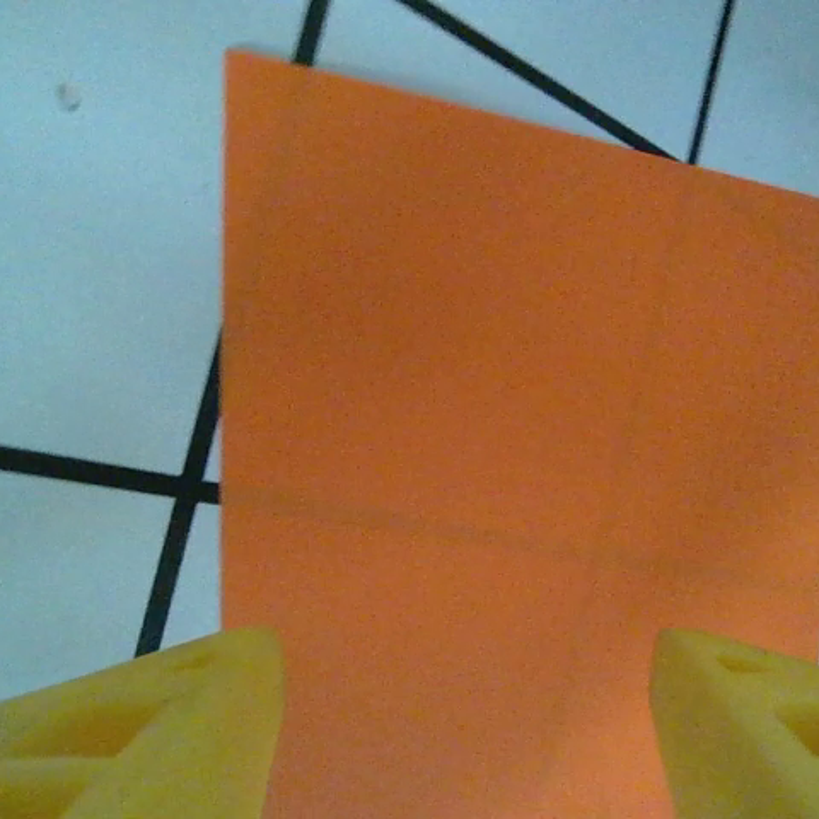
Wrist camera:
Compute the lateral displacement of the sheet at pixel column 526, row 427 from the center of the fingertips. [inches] 0.6 in right
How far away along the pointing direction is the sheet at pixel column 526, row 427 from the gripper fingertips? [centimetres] 6.8 cm
